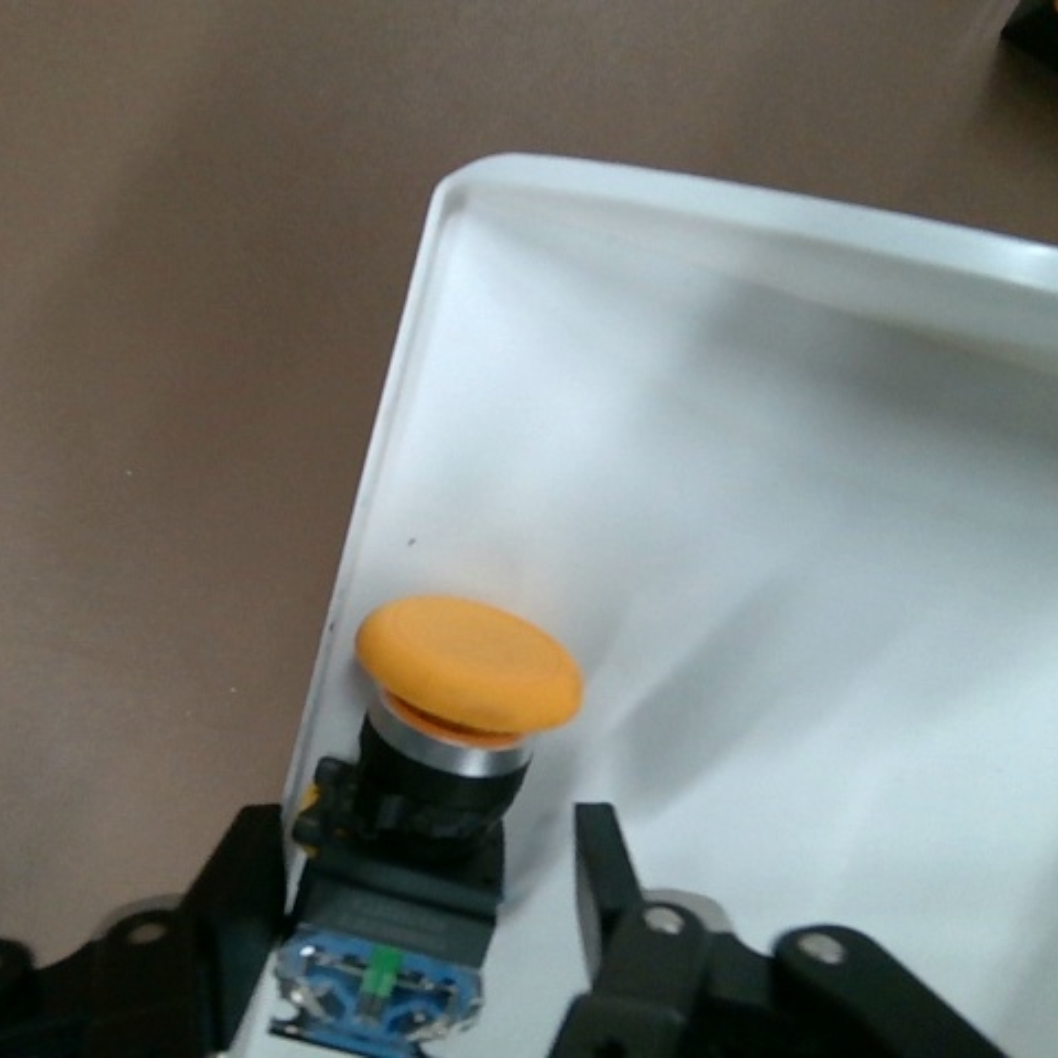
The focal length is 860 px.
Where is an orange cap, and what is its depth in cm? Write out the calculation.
Position in the image: (466, 662)
Edge pixels: (361, 629), (578, 702)
Size in pixels = √((578 − 361)² + (702 − 629)²) = 229 px
Physical size ≈ 3.7 cm
Distance = focal length × physical size / size in pixels = 860 × 3.7 / 229 = 13.9 cm
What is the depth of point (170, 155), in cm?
34.0
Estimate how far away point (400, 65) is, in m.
0.33
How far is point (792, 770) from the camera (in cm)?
16.7
